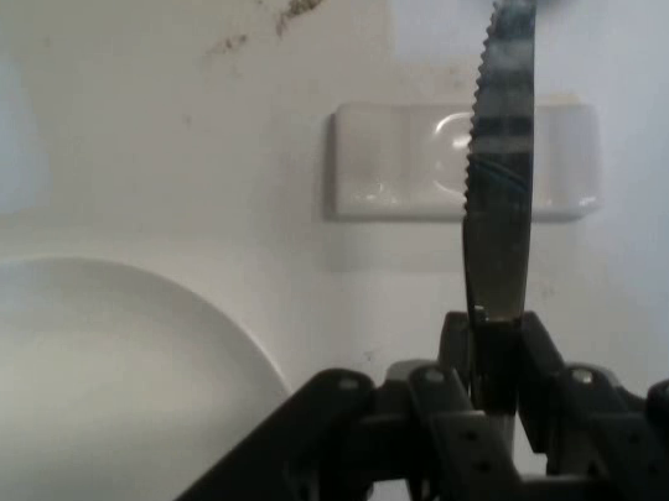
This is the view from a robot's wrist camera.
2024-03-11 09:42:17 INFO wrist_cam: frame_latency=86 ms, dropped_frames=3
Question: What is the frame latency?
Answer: The frame latency is 86 ms.

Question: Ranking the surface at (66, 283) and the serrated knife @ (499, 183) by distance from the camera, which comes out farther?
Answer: surface at (66, 283)

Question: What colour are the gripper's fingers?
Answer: The gripper's fingers are black.

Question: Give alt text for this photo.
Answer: A black gripper holds a serrated knife over a pale surface with a round plate and a small rectangular object.

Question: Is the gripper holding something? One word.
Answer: Yes

